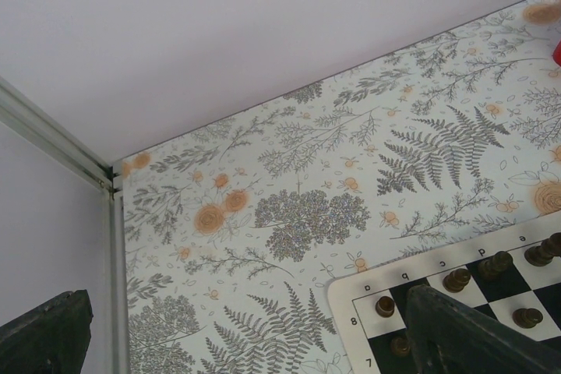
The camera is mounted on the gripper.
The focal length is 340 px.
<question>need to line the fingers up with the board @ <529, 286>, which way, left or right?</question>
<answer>Pretty sure it's right.</answer>
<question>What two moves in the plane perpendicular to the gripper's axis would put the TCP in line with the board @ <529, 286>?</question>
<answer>It's 25.2 cm right and 13.4 cm down in the gripper's frame.</answer>
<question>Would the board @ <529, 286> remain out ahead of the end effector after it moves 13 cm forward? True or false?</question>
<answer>True.</answer>
